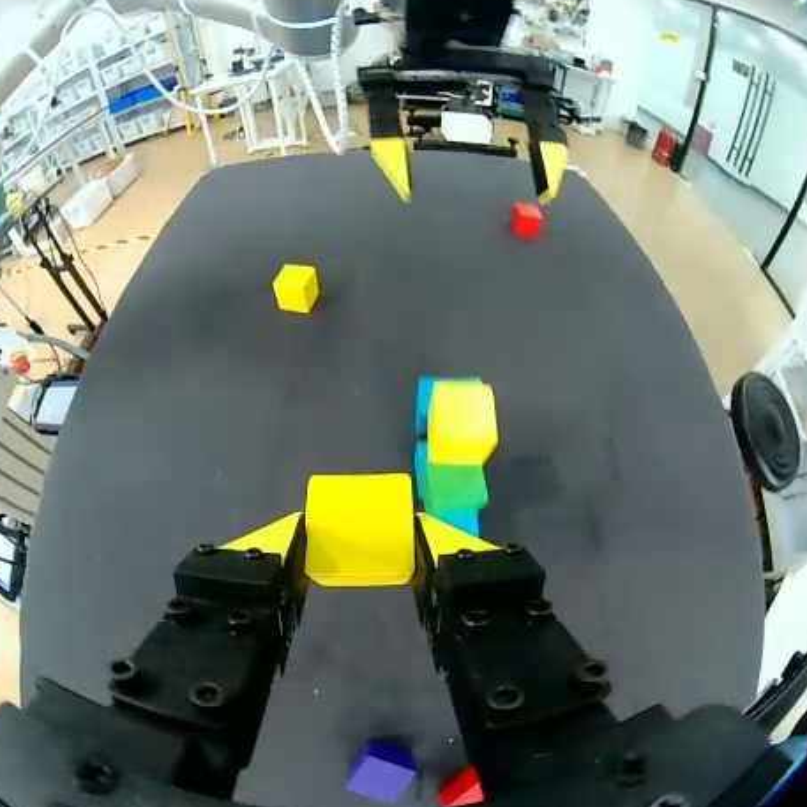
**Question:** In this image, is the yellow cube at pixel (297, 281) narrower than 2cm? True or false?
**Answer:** False.

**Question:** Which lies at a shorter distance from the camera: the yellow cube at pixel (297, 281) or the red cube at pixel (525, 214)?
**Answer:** Of the yellow cube at pixel (297, 281) and the red cube at pixel (525, 214), nearest the camera position is the yellow cube.

